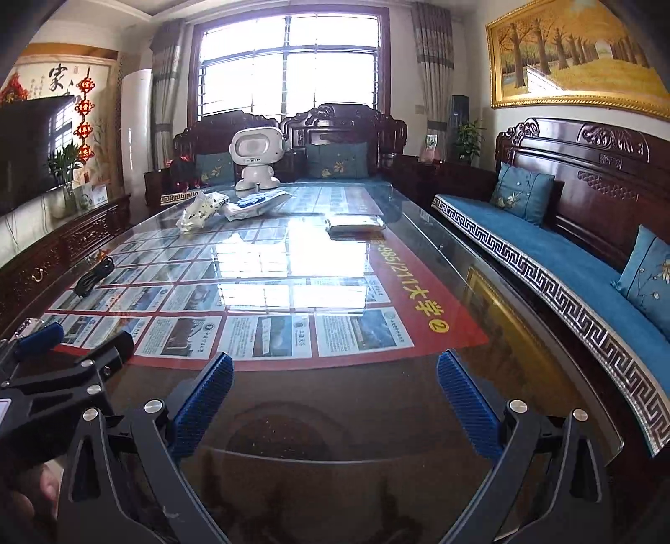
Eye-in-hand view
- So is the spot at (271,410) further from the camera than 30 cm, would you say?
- No.
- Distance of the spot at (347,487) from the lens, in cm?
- Approximately 13.0 cm.
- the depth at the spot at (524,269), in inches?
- I'd say 28.2 in.
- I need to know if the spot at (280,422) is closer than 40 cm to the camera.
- Yes.
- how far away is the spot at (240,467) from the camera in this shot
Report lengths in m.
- The depth is 0.137 m.
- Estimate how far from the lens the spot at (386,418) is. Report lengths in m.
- The spot at (386,418) sits about 0.180 m away.
